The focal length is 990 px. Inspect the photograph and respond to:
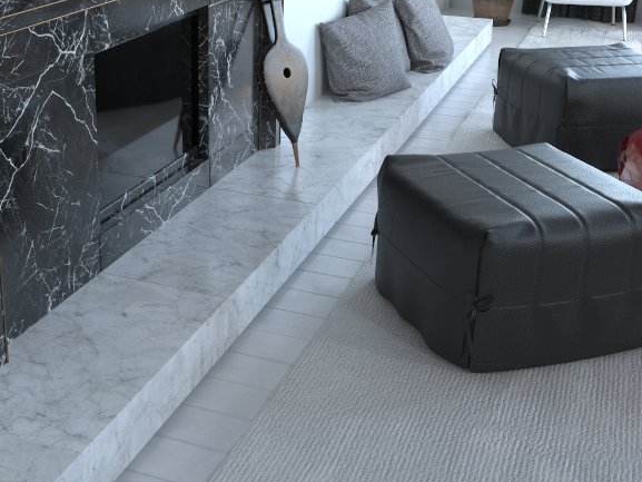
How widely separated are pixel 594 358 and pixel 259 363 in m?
0.81

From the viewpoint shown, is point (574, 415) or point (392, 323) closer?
point (574, 415)

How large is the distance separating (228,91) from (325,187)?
1.40 feet

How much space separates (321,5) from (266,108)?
0.77 m

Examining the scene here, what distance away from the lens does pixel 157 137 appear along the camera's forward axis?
274 centimetres

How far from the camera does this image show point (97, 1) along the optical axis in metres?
2.20

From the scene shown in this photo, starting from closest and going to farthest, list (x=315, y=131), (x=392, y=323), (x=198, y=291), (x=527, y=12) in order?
(x=198, y=291) → (x=392, y=323) → (x=315, y=131) → (x=527, y=12)

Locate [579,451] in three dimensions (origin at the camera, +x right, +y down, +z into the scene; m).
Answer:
(0.53, 0.43, 2.14)

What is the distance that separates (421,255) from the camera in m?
2.47

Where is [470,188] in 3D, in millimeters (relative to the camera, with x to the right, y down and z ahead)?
(368, -132, 2492)

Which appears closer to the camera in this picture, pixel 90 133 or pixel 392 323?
pixel 90 133

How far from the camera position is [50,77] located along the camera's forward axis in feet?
6.87

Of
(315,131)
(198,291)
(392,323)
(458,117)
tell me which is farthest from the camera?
(458,117)

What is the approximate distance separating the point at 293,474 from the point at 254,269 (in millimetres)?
650

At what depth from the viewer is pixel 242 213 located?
2869mm

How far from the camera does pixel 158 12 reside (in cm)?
253

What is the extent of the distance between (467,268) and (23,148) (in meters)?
1.03

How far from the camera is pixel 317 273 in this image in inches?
113

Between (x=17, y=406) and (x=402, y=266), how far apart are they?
1078 millimetres

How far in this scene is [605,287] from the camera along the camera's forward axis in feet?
7.93

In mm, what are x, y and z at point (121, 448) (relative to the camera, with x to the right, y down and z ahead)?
(-389, 402, 1941)

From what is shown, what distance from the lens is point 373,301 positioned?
8.93 feet

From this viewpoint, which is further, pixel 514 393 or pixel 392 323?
pixel 392 323
